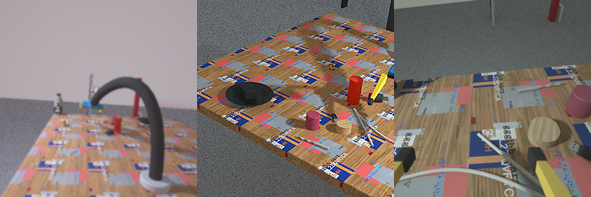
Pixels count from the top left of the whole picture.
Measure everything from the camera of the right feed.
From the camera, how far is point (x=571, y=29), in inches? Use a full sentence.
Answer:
The distance between the lens and point (x=571, y=29) is 87.0 in.
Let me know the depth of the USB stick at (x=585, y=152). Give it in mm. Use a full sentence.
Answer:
The camera is separated from the USB stick at (x=585, y=152) by 198 mm.
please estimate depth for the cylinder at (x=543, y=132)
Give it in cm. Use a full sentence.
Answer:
From the lens, the cylinder at (x=543, y=132) is about 20.6 cm away.
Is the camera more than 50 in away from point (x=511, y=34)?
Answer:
yep
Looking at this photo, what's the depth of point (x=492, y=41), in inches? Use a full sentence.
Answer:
In this image, the depth of point (x=492, y=41) is roughly 83.9 in.
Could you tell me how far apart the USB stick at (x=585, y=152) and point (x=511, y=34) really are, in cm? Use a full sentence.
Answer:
Taking depth into account, the USB stick at (x=585, y=152) and point (x=511, y=34) are 232.3 cm apart.
